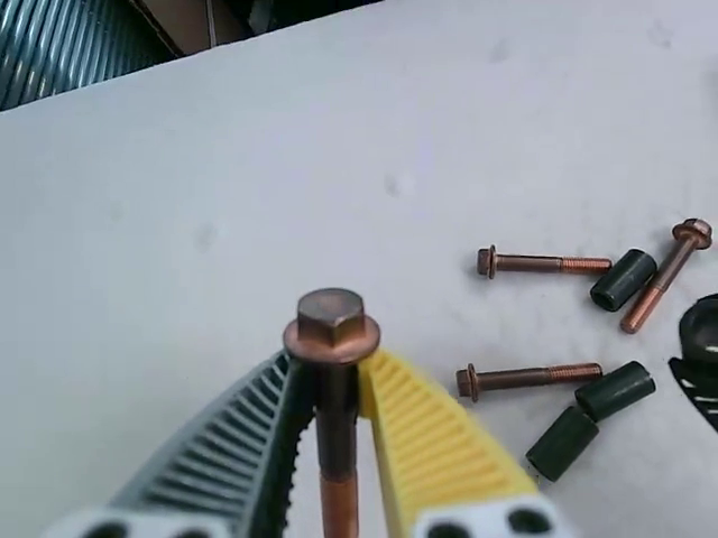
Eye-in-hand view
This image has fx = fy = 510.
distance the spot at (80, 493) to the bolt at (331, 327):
298mm.
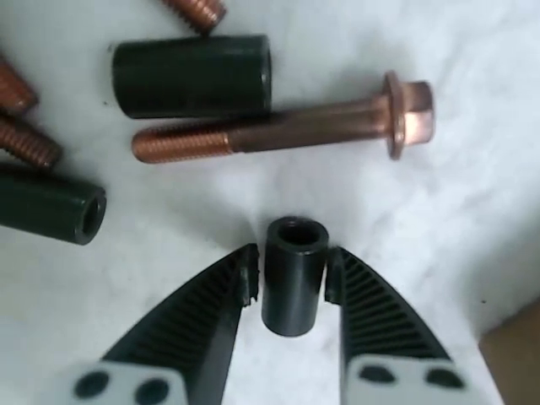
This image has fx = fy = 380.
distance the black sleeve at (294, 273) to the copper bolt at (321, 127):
43mm.
